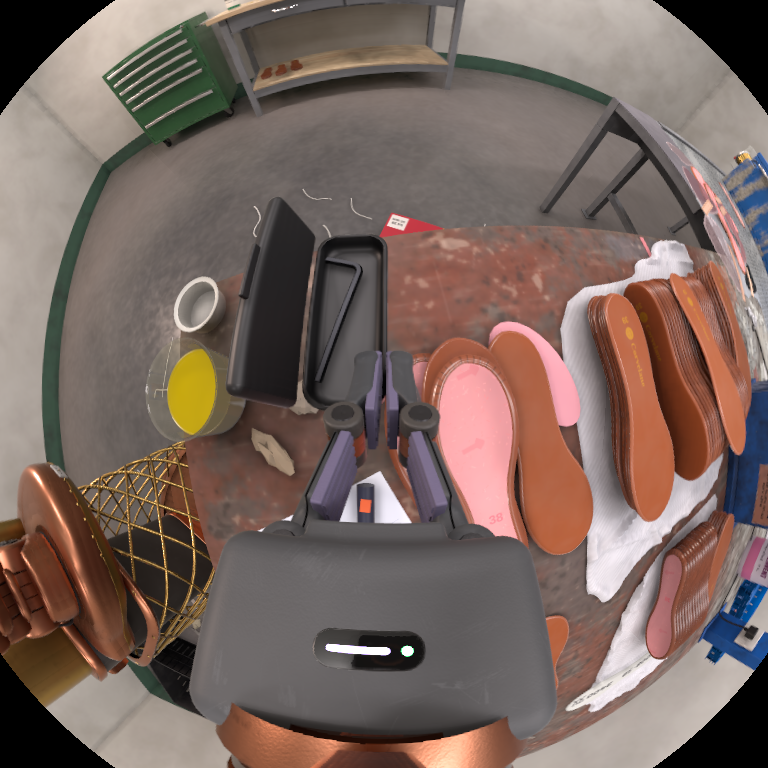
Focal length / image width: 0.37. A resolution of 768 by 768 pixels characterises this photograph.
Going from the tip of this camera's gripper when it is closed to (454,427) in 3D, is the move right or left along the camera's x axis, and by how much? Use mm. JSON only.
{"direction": "right", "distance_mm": 59}

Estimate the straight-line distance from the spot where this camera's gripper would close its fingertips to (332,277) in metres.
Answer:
0.09

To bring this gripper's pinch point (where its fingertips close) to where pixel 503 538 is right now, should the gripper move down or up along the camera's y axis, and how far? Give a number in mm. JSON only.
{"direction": "down", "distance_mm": 32}

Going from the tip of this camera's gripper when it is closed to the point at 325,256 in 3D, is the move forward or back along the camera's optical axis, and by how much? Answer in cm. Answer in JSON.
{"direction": "forward", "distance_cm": 4.0}

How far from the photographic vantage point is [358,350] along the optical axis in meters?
0.17

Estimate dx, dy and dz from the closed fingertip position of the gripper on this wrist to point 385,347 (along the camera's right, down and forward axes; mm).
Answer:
(1, -21, 15)

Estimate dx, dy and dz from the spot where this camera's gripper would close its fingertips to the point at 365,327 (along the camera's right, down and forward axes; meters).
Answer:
(-0.011, -0.035, 0.032)

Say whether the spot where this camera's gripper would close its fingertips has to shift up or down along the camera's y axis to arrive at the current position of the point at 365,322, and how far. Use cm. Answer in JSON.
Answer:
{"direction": "up", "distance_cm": 3.9}

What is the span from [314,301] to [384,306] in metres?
0.04

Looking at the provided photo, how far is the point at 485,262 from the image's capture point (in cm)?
26.6

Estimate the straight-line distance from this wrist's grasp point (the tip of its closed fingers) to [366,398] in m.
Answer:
0.03

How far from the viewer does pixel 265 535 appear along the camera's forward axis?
53mm

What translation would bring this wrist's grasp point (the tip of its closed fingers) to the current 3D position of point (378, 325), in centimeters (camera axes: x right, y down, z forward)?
(-0.3, -3.6, 3.1)

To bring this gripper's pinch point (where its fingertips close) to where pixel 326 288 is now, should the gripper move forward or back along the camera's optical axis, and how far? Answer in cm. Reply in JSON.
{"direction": "forward", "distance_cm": 3.7}

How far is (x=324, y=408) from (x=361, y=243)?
11.3cm

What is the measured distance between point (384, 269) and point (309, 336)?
0.06 metres

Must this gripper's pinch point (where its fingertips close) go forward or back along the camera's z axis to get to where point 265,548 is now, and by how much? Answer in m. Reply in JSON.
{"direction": "back", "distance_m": 0.088}

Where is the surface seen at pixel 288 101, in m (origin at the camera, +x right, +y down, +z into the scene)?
(-0.690, -2.041, 1.221)

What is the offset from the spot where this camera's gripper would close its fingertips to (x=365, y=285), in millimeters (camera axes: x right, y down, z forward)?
(-12, -65, 38)

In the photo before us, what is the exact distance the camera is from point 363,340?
0.545 ft
